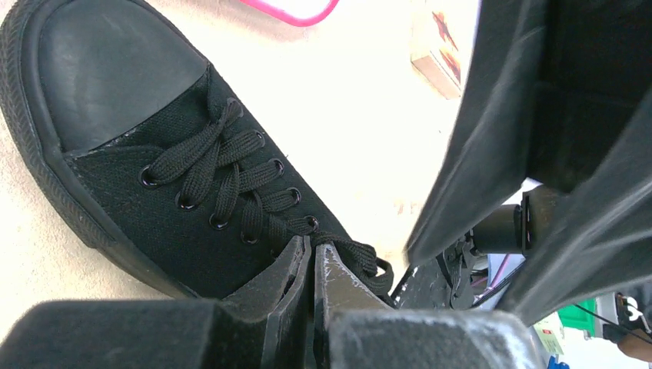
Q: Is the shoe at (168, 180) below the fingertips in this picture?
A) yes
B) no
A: B
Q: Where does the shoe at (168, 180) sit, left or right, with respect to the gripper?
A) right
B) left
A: B
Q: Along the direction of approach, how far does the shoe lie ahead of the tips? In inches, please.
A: 0.2 in
